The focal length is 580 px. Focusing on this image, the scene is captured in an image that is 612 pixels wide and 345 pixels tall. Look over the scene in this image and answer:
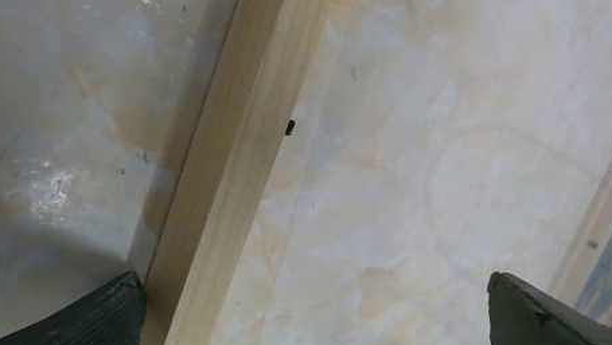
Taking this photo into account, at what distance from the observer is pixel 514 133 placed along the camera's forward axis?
264 millimetres

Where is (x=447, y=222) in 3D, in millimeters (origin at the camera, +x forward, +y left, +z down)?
(253, -62, 22)

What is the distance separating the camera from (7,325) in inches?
5.21

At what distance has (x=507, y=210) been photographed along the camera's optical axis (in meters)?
0.290

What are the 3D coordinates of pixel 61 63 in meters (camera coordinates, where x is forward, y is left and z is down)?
(0.120, 0.049, -0.022)

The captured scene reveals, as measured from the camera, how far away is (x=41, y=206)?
0.420ft

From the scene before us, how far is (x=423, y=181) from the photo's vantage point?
22.8 cm

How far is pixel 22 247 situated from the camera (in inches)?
5.04

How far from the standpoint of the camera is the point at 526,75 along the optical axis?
0.252 metres

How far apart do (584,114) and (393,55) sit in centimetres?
17.2

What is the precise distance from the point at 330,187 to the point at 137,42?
3.27 inches

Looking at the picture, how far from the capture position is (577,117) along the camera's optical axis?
0.304 meters

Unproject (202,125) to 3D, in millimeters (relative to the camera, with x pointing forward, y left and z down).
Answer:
(147, 26, -12)

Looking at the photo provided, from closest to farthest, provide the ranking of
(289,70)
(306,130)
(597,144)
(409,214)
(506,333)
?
(506,333)
(289,70)
(306,130)
(409,214)
(597,144)

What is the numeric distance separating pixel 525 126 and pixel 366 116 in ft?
0.372

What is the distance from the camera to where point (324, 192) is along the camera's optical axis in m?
0.191

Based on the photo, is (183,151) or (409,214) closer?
(183,151)

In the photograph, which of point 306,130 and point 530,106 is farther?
point 530,106

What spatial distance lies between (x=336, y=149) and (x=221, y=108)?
5.1cm

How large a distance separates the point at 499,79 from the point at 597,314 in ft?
1.171

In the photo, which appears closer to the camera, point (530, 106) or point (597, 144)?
point (530, 106)

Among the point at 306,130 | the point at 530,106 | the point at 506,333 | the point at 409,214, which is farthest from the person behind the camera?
the point at 530,106

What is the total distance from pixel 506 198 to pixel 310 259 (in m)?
0.131
